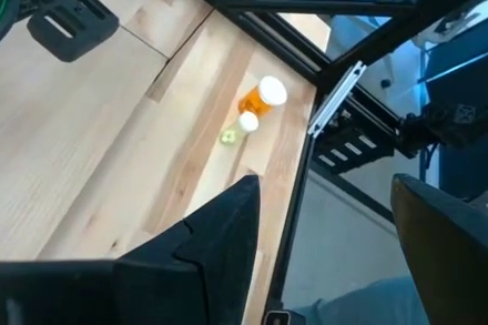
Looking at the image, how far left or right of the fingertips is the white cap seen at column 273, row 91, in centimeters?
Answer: 3.9 centimeters to the left.
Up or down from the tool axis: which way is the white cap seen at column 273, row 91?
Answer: Down.
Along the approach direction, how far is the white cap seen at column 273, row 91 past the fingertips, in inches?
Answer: Approx. 15.7 inches.
